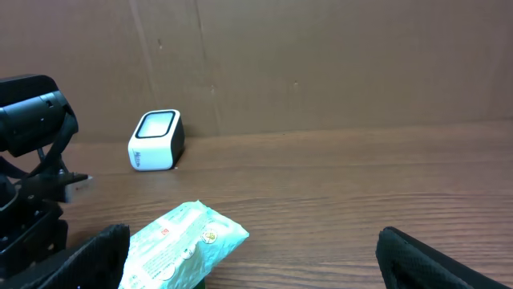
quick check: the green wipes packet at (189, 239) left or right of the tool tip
left
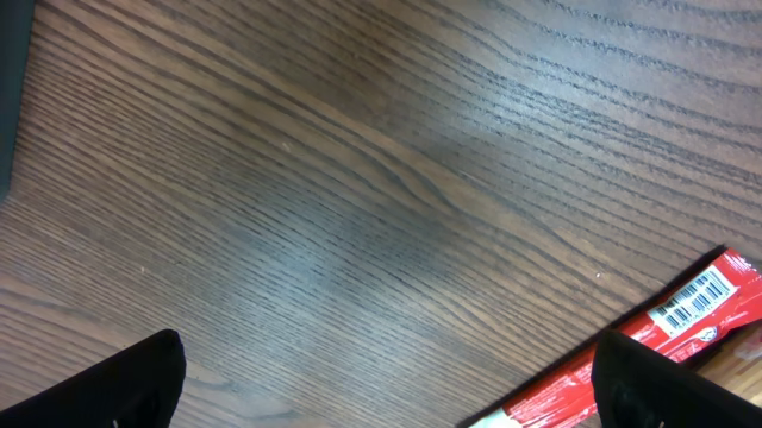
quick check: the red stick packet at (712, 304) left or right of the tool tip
right
